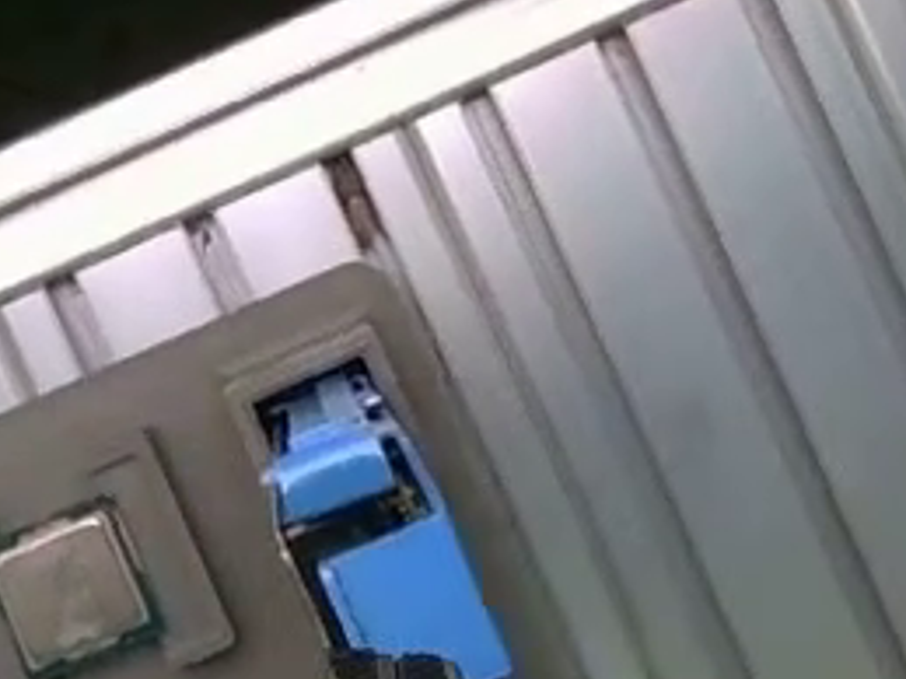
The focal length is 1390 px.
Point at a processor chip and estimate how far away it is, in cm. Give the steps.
Location: (61, 579)
Edge pixels: (44, 527), (96, 657)
Span in pixels = sqrt((96 - 44)^2 + (657 - 527)^2) = 140 px
Real span ≈ 3.5 cm
Distance from the camera = focal length * real span / span in pixels = 1390 * 3.5 / 140 = 34.8 cm
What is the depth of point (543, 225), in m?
0.369
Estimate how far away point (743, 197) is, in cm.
36.7
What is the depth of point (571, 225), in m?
0.366
